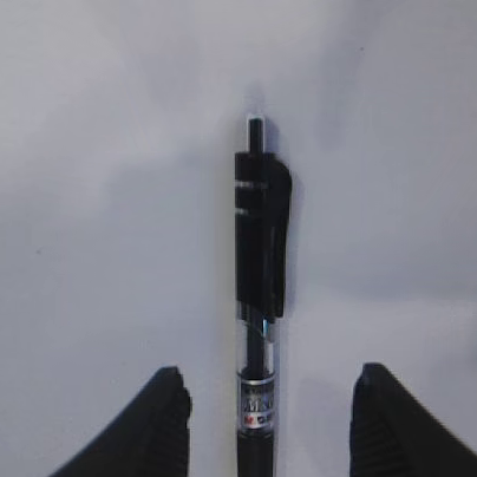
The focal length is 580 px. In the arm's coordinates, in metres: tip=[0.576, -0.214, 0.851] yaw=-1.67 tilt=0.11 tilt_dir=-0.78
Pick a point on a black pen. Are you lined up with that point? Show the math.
Black pen: pixel (263, 180)
Spot straight below the gripper: (252, 292)
Error right in the picture: about 0.003 m
Error up in the picture: about 0.031 m
Picture right, in the arm's axes = (cos(yaw), sin(yaw)) = (cos(-1.67), sin(-1.67)) = (-0.099, -0.995)
Picture up, in the arm's axes = (-sin(yaw), cos(yaw)) = (0.995, -0.099)
Move = error right * picture right + error up * picture up = 0.003 * (-0.099, -0.995) + 0.031 * (0.995, -0.099) = (0.031, -0.006) m
Goal = tip + move = (0.576, -0.214) + (0.031, -0.006) = (0.607, -0.220) m
Length of the move = sqrt(0.031^2 + (-0.006)^2) = 0.032 m
Lined up (within 0.02 m)? 0.032 >= 0.02, so no
